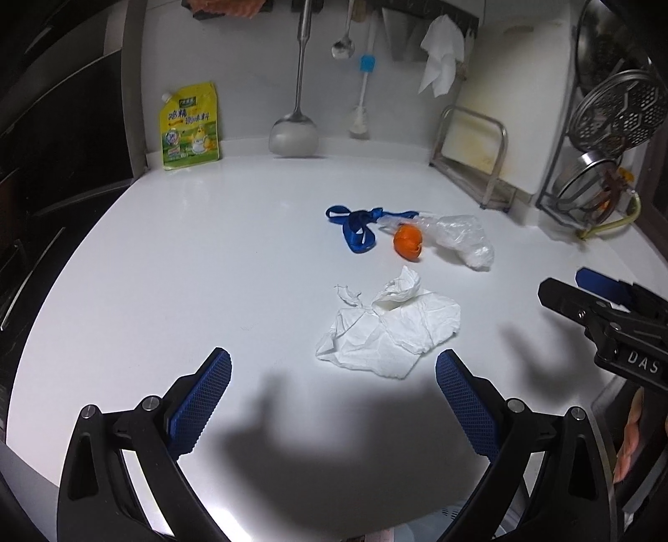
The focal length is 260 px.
Which is the closer of the two, the blue strap seen at (355, 227) or the crumpled tissue seen at (388, 329)?
(A) the blue strap
(B) the crumpled tissue
(B)
In this picture, how far from the camera is the ladle seen at (293, 133)?
(A) 40.8 centimetres
(B) 57.9 centimetres
(C) 28.7 centimetres
(D) 82.1 centimetres
(A)
For the orange peel seen at (408, 242) and the yellow pouch seen at (190, 126), whose distance to the camera is larger?
(A) the yellow pouch
(B) the orange peel
(A)
